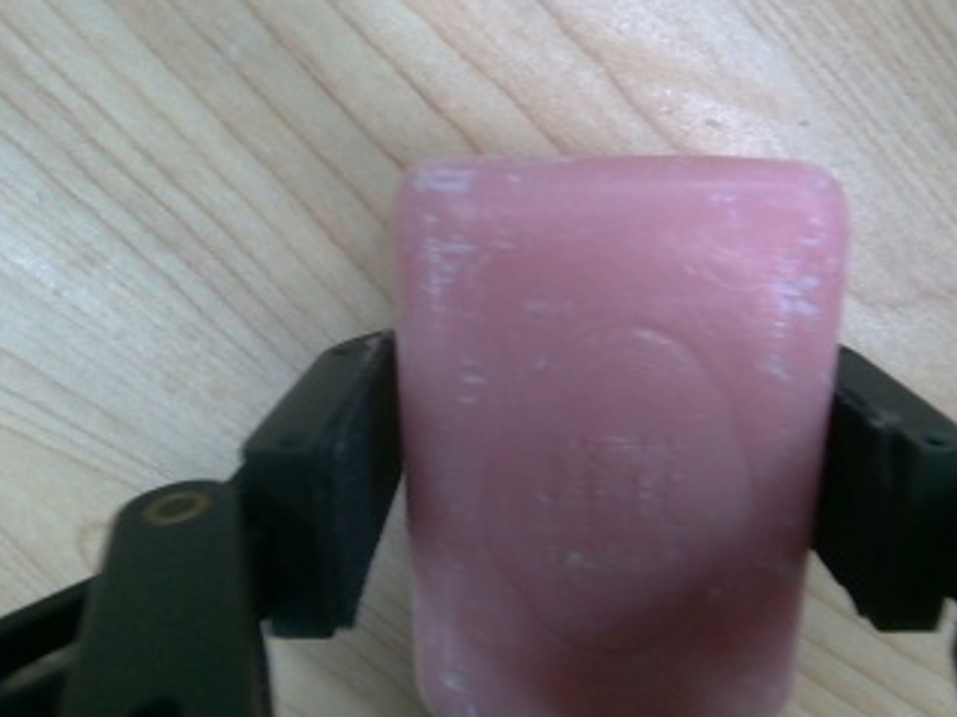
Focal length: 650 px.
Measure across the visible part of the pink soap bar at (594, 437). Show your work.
Real size ≈ 4.3 cm
Endpoints: (408, 437), (820, 437)
Apparent size = 820 - 408 = 412 px
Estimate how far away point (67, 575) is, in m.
0.109
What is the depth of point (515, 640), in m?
0.071
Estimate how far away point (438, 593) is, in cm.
7.2
